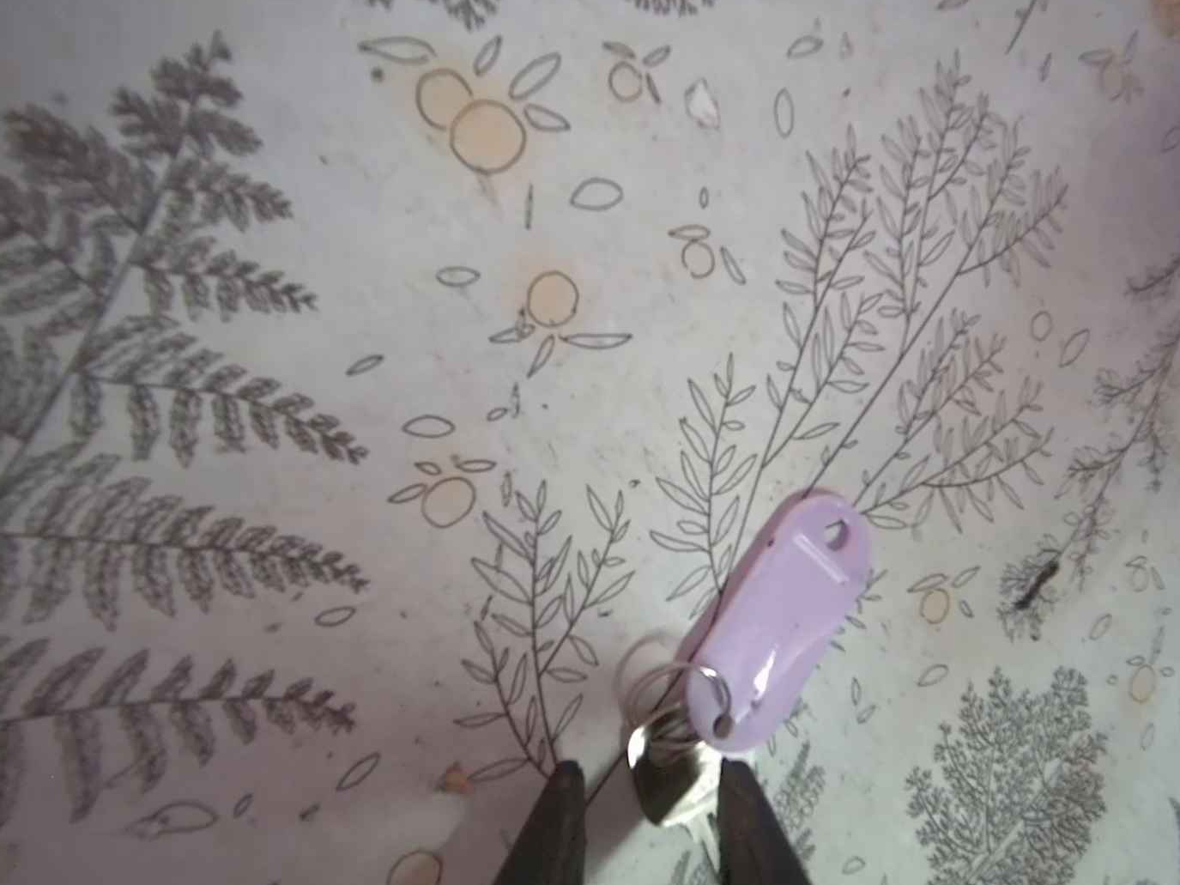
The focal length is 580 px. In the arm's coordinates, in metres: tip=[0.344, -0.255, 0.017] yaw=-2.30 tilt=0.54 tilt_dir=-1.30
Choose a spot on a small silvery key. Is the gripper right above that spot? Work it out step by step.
Small silvery key: at (667, 787)
Where the gripper would land: (636, 772)
Offset right in the picture ≈ 0.005 m
Offset up in the picture ≈ -0.003 m
Picture right, in the arm's axes = (cos(yaw), sin(yaw)) = (cos(-2.30), sin(-2.30)) = (-0.666, -0.746)
Picture up, in the arm's axes = (-sin(yaw), cos(yaw)) = (0.746, -0.666)
Move = offset right * picture right + offset up * picture up = 0.005 * (-0.666, -0.746) + (-0.003) * (0.746, -0.666) = (-0.006, -0.002) m
Goal = tip + move = (0.344, -0.255) + (-0.006, -0.002) = (0.338, -0.257) m
Length of the move = sqrt((-0.006)^2 + (-0.002)^2) = 0.006 m
Lined up (within 0.02 m)? 0.006 < 0.02, so yes
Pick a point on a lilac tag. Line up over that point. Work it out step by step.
Lilac tag: at (782, 618)
Where the gripper would land: (636, 772)
Offset right in the picture ≈ 0.029 m
Offset up in the picture ≈ 0.023 m
Picture right, in the arm's axes = (cos(yaw), sin(yaw)) = (cos(-2.30), sin(-2.30)) = (-0.666, -0.746)
Picture up, in the arm's axes = (-sin(yaw), cos(yaw)) = (0.746, -0.666)
Move = offset right * picture right + offset up * picture up = 0.029 * (-0.666, -0.746) + 0.023 * (0.746, -0.666) = (-0.002, -0.037) m
Goal = tip + move = (0.344, -0.255) + (-0.002, -0.037) = (0.342, -0.292) m
Length of the move = sqrt((-0.002)^2 + (-0.037)^2) = 0.037 m
Lined up to begin with (within 0.02 m)? 0.037 >= 0.02, so no
